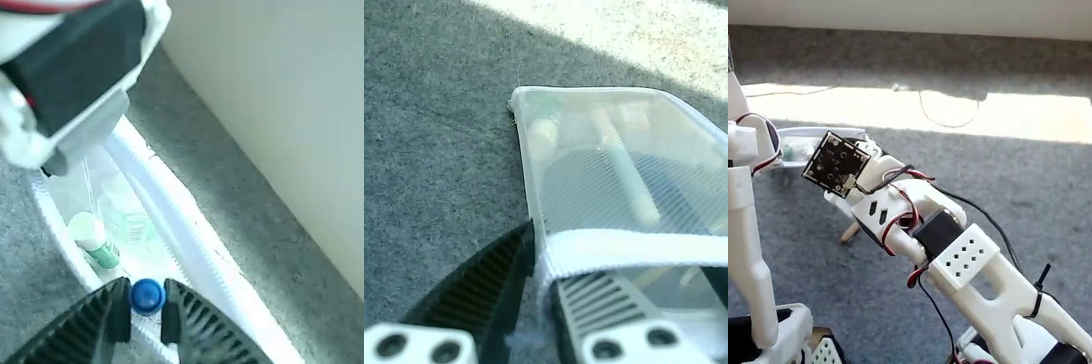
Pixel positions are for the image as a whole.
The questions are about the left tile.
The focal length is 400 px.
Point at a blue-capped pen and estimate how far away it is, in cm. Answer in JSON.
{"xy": [148, 294], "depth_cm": 12.7}
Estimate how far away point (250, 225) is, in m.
0.445
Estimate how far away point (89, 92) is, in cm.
9.5
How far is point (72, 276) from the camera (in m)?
0.318
